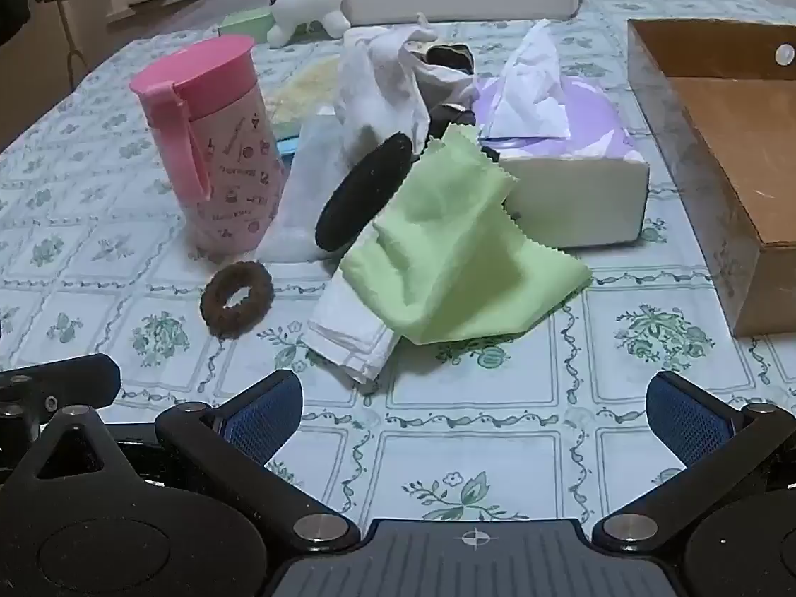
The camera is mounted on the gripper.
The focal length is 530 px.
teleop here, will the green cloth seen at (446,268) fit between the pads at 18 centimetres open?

yep

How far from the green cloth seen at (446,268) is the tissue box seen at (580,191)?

9.2 centimetres

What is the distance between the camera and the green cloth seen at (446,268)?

25.1 centimetres

